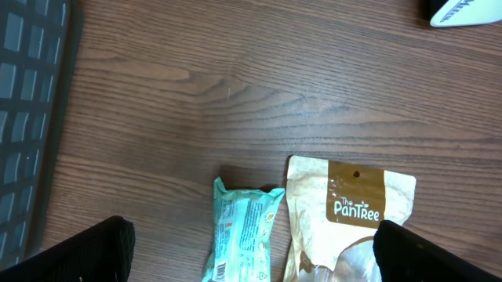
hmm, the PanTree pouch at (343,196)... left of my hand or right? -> right
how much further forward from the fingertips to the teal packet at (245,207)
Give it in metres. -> 0.138
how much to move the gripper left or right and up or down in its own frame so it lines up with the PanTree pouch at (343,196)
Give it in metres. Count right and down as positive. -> (0.100, 0.101)
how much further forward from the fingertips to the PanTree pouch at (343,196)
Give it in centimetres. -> 15.0
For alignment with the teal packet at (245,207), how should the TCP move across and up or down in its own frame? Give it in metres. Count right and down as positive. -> (-0.007, 0.108)
